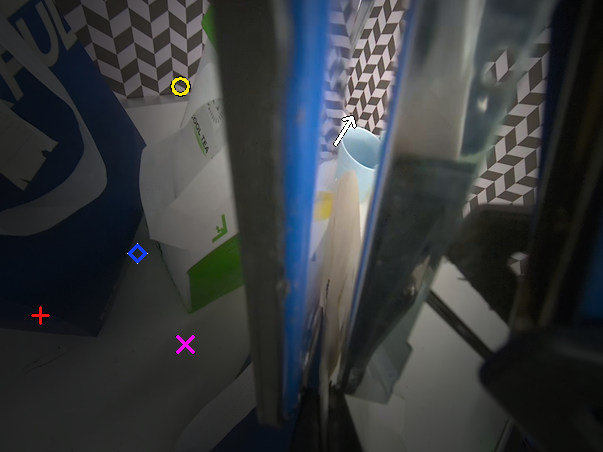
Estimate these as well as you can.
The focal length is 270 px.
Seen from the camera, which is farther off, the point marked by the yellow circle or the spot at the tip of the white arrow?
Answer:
spot at the tip of the white arrow
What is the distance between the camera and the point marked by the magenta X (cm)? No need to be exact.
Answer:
30
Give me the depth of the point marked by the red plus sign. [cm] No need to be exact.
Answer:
21
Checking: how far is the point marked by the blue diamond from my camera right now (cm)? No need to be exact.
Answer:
34
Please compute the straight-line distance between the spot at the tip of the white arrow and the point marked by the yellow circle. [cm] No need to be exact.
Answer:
41
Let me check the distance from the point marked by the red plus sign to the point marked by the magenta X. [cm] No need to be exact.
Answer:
13
